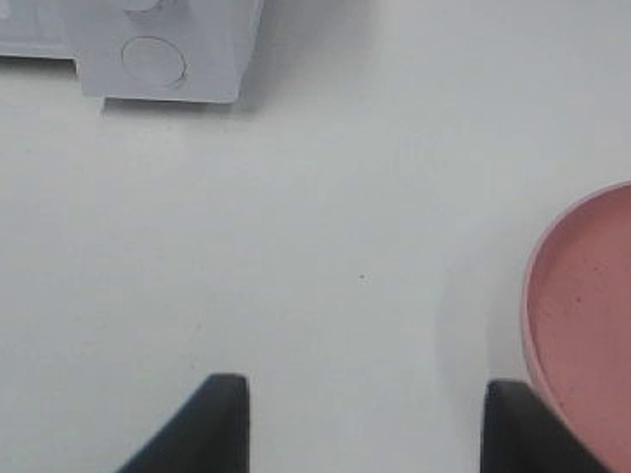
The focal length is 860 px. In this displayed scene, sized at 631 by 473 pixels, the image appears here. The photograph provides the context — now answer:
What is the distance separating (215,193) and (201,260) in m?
0.048

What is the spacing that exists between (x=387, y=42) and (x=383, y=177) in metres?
0.126

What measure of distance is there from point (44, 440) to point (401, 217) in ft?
0.660

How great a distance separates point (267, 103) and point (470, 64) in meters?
0.131

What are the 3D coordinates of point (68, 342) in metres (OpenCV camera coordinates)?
(-0.112, 0.048, 0.406)

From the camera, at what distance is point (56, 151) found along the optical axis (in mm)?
491

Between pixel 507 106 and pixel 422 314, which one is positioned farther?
pixel 507 106

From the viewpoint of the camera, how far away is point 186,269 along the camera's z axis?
1.421 ft

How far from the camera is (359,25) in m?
0.575

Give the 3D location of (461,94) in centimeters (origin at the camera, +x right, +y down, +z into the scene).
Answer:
(8.9, -8.7, 52.2)

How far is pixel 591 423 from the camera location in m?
0.369

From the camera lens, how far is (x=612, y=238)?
0.438 m

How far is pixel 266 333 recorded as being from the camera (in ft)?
1.337

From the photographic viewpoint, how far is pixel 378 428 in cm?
37.3

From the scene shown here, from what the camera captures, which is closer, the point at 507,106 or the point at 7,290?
the point at 7,290

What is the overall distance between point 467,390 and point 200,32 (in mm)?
229

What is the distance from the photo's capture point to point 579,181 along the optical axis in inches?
18.48

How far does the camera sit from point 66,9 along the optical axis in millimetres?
449

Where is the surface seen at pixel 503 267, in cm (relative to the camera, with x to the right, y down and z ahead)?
(9.5, 1.6, 43.1)

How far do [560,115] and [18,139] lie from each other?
1.024 ft
